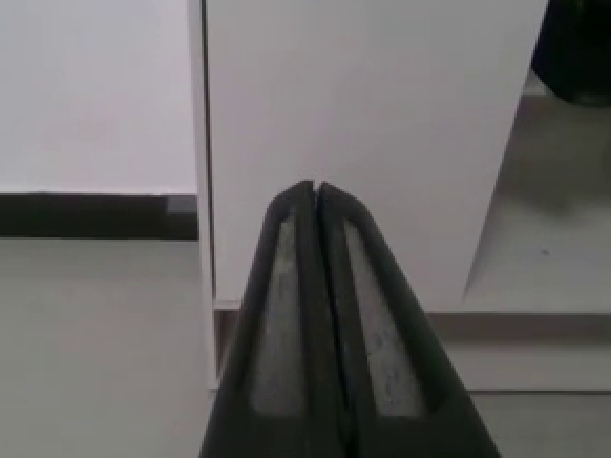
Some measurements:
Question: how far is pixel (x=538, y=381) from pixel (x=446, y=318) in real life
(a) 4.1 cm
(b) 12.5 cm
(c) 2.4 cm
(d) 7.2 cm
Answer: b

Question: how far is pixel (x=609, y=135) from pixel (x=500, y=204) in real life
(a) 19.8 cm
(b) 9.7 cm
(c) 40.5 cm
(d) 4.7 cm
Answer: a

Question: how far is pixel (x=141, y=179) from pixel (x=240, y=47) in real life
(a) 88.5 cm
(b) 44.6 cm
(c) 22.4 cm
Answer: b

